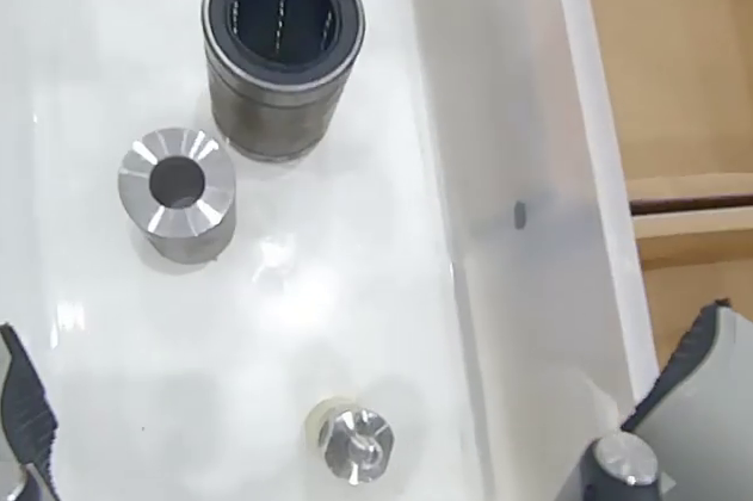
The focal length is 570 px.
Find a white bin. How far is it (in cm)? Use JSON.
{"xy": [443, 266], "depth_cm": 24.9}
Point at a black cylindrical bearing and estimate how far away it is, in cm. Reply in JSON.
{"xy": [284, 22], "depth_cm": 20.2}
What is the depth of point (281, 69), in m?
0.177
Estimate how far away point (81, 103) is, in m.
0.233
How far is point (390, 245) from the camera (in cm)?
24.7
